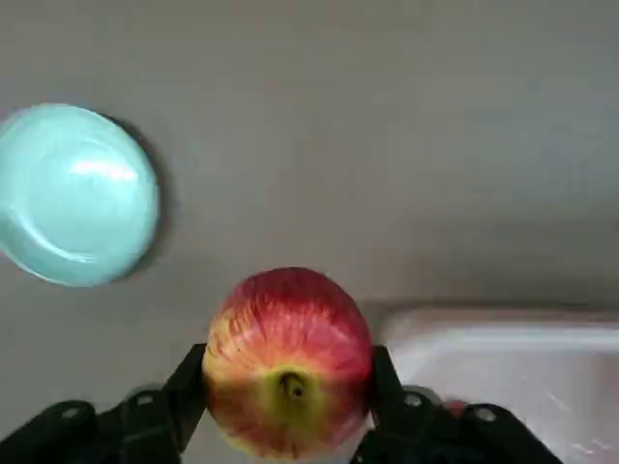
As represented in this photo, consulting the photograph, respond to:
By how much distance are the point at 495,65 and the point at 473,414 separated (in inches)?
16.03

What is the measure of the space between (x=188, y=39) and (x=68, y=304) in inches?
13.53

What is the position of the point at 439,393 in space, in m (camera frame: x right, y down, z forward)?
(0.153, 0.186, 0.443)

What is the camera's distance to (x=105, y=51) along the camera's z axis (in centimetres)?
41.3

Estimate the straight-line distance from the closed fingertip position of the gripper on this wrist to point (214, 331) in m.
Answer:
0.039

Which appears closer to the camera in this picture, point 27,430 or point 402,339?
point 27,430

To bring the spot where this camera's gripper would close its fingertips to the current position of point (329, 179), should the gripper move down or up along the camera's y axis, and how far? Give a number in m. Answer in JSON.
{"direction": "up", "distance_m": 0.116}

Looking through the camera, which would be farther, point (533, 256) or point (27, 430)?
point (533, 256)

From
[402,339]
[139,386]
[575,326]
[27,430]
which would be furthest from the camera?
[139,386]

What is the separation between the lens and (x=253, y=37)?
404 mm

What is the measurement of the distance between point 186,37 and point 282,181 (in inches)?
7.42

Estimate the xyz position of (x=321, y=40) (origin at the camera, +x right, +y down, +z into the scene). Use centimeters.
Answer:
(1.1, -21.2, 40.1)

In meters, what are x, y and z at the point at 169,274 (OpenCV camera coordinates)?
(-0.167, 0.043, 0.441)

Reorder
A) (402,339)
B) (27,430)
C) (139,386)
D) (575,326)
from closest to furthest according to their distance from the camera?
(27,430)
(402,339)
(575,326)
(139,386)

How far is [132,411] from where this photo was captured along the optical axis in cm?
9.9

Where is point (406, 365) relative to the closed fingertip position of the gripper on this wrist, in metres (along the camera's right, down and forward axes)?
(0.119, 0.098, 0.276)

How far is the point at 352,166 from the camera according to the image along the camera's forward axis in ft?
1.368

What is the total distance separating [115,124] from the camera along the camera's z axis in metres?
0.403

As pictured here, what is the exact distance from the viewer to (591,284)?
16.57 inches

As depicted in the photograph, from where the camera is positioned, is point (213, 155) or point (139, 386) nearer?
point (213, 155)

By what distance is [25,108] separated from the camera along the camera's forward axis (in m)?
0.426

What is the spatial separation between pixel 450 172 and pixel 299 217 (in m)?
0.174

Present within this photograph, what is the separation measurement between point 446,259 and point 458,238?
0.028 meters

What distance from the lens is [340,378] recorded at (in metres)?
0.124

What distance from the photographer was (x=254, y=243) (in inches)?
17.03

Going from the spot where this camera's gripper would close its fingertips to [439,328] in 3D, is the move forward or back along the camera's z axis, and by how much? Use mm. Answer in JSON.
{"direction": "forward", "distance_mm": 225}

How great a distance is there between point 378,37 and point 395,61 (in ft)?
0.101
